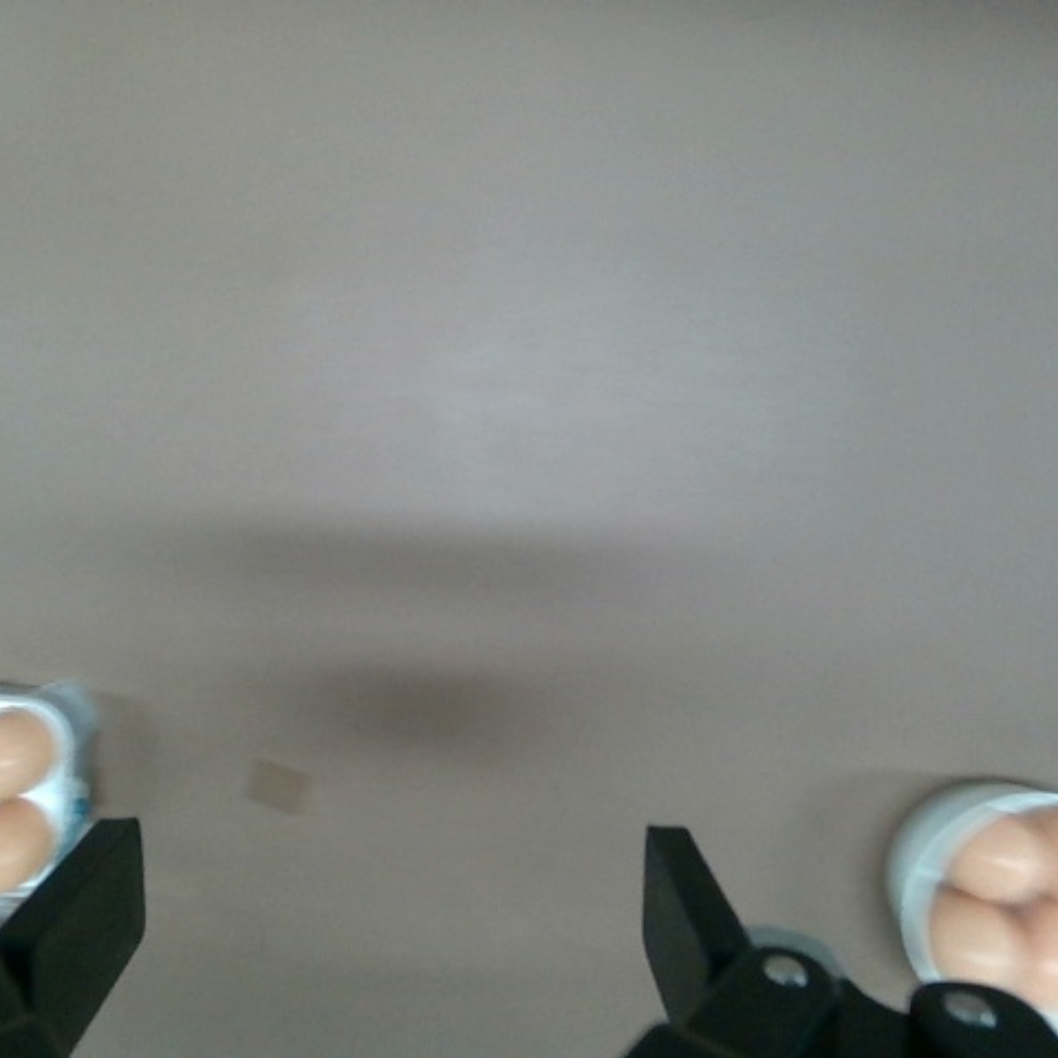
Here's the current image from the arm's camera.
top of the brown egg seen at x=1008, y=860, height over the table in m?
It reaches 0.052 metres.
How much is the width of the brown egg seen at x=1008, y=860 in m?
Something like 0.040 metres.
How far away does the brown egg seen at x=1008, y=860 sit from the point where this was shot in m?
Around 0.382 metres.
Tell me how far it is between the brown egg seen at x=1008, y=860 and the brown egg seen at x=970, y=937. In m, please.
Roughly 0.041 metres.
